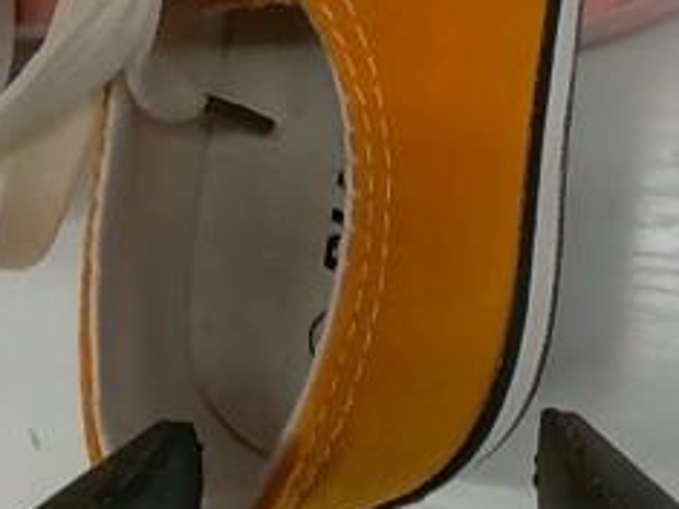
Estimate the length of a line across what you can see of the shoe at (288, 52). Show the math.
Physical size ≈ 7.1 cm
Edges: (55, 17), (566, 95)
Apparent size = √((566 − 55)² + (95 − 17)²) = 517 px
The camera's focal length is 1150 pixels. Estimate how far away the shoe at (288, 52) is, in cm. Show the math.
Distance = focal length × physical size / apparent size = 1150 × 7.1 / 517 = 15.8 cm
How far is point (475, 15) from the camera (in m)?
0.155
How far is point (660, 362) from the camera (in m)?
0.223
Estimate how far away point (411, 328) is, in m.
0.154
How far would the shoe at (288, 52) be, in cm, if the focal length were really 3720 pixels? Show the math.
Distance = focal length × physical size / apparent size = 3720 × 7.1 / 517 = 51.1 cm
